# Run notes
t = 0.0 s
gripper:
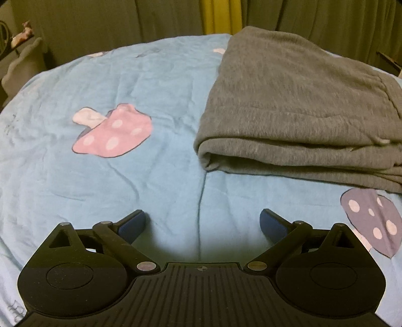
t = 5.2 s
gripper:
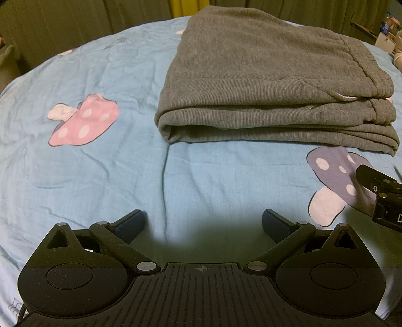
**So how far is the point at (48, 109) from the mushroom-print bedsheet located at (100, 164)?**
I get 0.194 meters.

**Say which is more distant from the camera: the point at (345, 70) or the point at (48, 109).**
The point at (48, 109) is the more distant one.

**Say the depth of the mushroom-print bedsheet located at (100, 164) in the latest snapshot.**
Maybe 0.178 meters.

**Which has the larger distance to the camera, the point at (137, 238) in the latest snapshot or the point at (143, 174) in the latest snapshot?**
The point at (143, 174) in the latest snapshot, it's more distant.

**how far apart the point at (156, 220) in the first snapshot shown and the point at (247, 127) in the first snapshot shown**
Looks like 0.112 meters.

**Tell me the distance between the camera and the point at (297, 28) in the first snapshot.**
The point at (297, 28) in the first snapshot sits about 0.789 meters away.

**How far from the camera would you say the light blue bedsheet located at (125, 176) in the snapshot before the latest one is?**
Depth: 0.180 meters.

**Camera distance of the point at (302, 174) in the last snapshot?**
Close to 0.164 meters.

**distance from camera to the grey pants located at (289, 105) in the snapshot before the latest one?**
Depth: 0.168 meters.

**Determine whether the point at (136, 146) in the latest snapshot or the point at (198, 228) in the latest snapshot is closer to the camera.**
That would be the point at (198, 228) in the latest snapshot.

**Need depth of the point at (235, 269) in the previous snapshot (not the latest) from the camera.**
About 0.060 meters from the camera.

